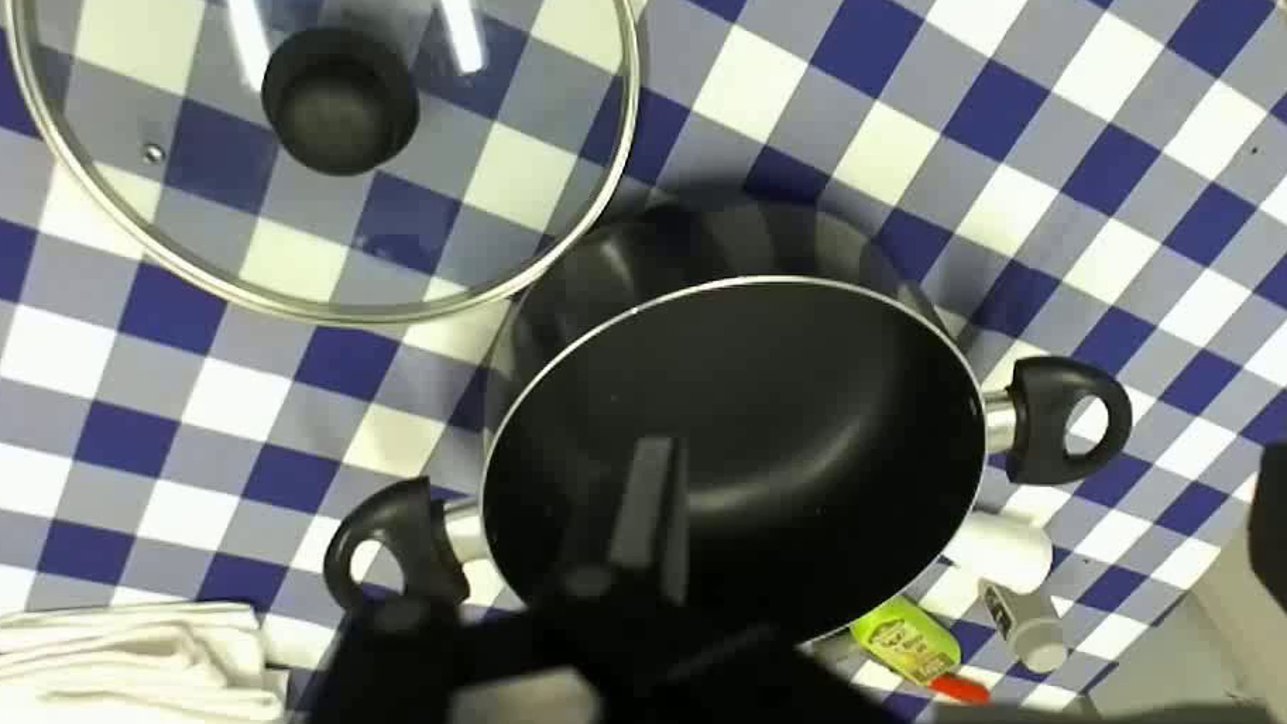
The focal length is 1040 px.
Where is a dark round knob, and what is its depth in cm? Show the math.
Location: (339, 95)
Edges: (306, 30), (374, 167)
Size in pixels = √((374 - 306)² + (167 - 30)²) = 153 px
Real size ≈ 5.9 cm
Depth = focal length × real size / size in pixels = 1040 × 5.9 / 153 = 40.1 cm
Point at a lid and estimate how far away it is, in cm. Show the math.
Location: (326, 35)
Edges: (21, 87), (638, 87)
Size in pixels = 638 - 21 = 617 px
Real size ≈ 24.9 cm
Depth = focal length × real size / size in pixels = 1040 × 24.9 / 617 = 42.0 cm
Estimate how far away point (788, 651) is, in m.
0.097
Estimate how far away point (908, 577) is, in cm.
55.8
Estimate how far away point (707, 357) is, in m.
0.563
